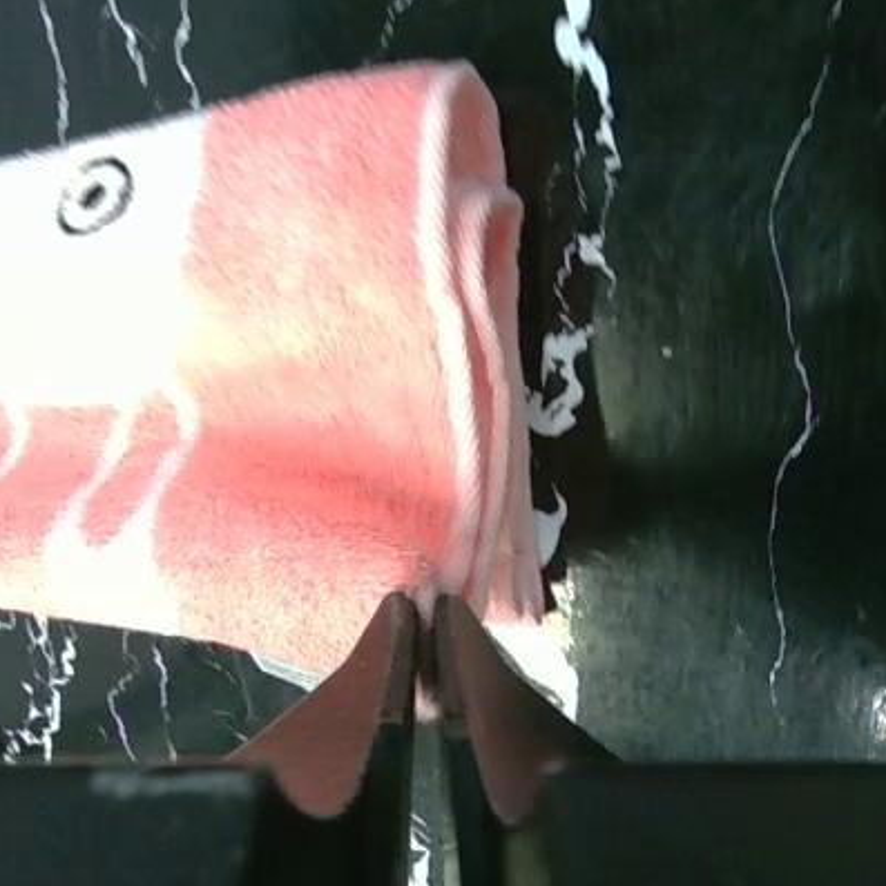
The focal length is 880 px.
What's the left-right separation from the fingertips to the towel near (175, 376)? A rough figure will do. Tell me briefly.
56 mm left.

How far should the end effector advance along its axis to be level with the towel? A rough figure will do. Tell me briefly.
Close to 65 mm.

